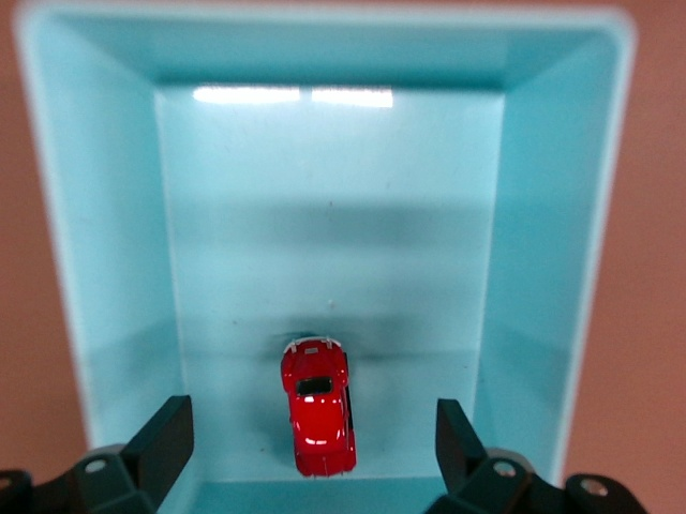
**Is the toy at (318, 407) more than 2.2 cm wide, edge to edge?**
Yes.

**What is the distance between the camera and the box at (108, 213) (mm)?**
210 mm.

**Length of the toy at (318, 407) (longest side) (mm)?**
95 mm.

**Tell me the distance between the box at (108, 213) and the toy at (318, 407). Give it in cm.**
16.7 cm.

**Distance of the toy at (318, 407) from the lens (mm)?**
266 mm.

